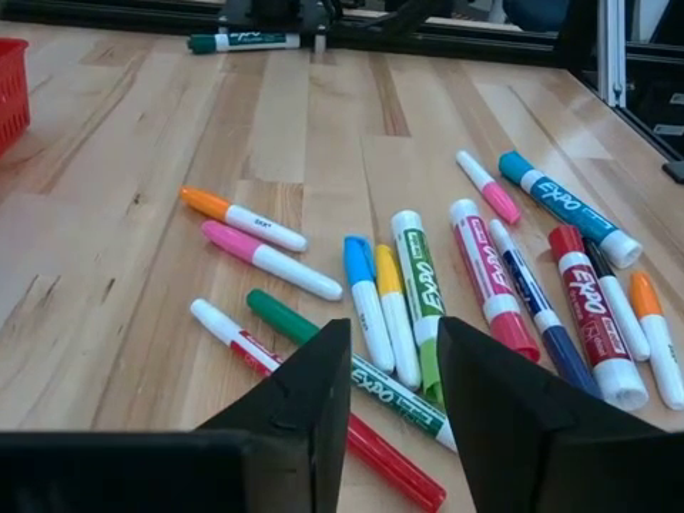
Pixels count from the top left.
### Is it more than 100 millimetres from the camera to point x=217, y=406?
Yes

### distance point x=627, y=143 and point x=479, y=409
I get 431 millimetres.

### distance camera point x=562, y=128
Estimated at 426 millimetres.

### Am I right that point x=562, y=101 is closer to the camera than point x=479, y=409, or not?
No

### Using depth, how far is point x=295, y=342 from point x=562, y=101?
About 419 millimetres apart.

